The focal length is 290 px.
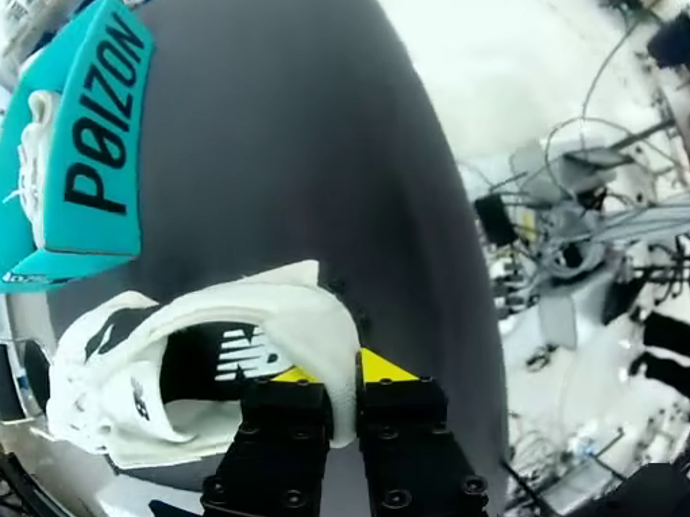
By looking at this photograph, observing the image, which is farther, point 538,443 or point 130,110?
point 538,443

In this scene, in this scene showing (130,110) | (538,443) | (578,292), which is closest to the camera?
(130,110)

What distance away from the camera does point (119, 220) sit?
0.854 ft

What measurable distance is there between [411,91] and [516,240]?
84.0 cm

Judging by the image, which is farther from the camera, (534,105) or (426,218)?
(534,105)

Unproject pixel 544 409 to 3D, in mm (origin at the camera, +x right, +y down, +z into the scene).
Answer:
(1006, 786, 1034)

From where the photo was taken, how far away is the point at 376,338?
29.4cm

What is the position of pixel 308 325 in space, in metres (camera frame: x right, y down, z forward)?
(-0.013, 0.024, 0.101)

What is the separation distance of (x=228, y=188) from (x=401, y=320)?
0.241 meters

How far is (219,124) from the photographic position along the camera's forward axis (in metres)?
0.303

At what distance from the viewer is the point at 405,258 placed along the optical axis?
0.971 feet

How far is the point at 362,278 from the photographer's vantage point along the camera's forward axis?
0.971ft

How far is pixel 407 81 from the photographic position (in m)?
0.302

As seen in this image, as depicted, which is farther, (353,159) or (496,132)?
(496,132)

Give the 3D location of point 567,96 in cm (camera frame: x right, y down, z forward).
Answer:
(127.8, -90.2, 105.3)

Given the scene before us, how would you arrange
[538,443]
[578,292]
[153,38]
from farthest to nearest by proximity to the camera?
[538,443]
[578,292]
[153,38]

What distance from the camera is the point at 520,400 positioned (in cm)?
103.7

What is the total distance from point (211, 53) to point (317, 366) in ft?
1.454

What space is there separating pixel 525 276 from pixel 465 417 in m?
0.824

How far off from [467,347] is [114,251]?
41.8cm

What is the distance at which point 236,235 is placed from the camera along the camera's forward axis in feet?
0.980

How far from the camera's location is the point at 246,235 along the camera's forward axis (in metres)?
0.299

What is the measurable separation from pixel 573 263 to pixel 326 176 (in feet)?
3.401
